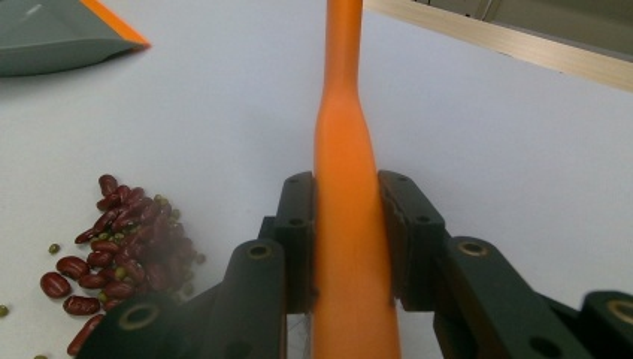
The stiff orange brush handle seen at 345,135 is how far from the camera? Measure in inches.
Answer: 4.5
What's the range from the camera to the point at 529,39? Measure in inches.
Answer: 13.8
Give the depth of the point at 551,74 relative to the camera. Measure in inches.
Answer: 10.8
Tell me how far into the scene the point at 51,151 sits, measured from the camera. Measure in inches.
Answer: 7.9
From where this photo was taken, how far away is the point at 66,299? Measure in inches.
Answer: 5.7
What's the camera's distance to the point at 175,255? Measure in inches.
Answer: 6.3
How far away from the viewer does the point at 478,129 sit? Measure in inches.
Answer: 9.0
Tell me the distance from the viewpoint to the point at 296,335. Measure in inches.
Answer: 5.2
